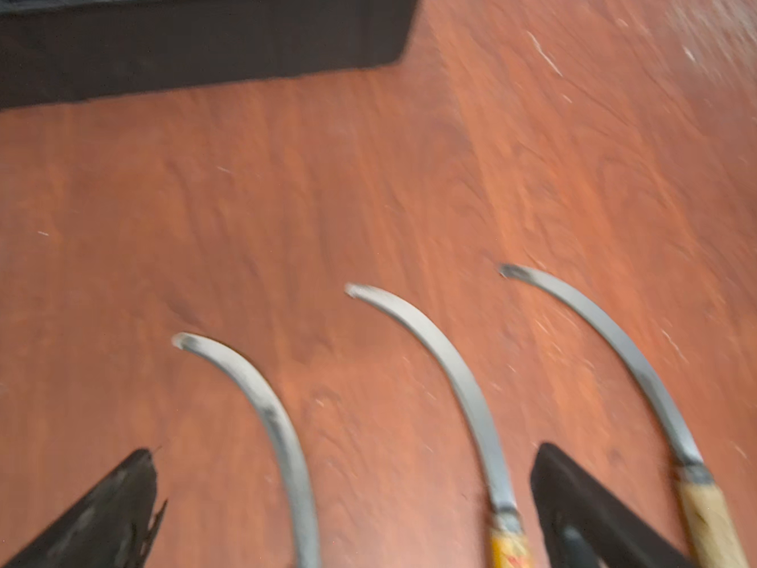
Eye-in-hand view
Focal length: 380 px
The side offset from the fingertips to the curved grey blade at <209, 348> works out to 0.095 meters to the left.
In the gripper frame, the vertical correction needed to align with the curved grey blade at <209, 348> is 0.093 meters down.
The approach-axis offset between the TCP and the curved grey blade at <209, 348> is 0.143 meters.
